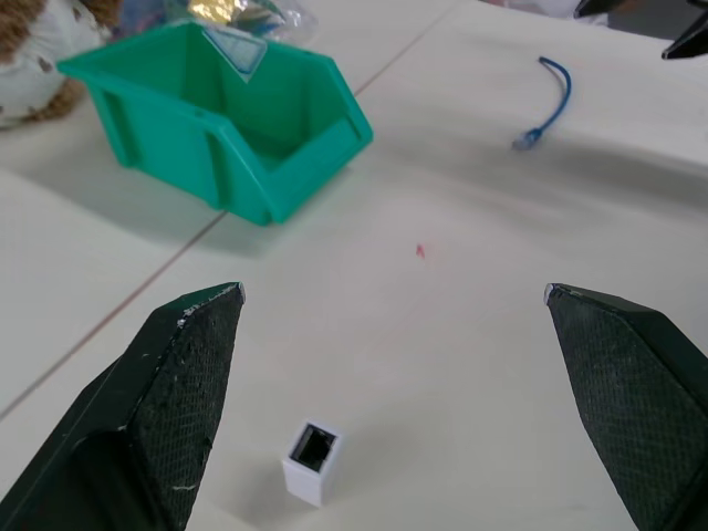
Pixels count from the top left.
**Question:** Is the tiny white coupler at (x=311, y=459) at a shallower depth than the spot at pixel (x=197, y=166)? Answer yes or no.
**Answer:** yes

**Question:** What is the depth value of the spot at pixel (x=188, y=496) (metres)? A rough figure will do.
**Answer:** Depth: 0.07 meters.

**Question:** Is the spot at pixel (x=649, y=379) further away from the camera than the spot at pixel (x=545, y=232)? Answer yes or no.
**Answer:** no

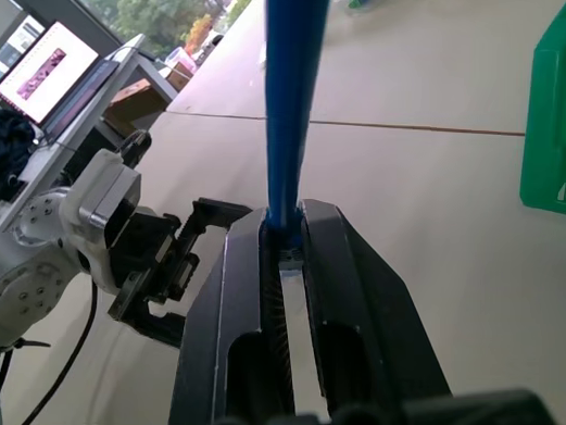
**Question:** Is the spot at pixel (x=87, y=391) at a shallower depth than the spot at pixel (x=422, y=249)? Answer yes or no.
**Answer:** no

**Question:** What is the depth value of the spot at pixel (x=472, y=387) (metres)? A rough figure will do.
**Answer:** Depth: 0.19 meters.

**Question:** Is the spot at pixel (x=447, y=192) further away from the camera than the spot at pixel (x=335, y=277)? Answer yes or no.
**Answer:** yes

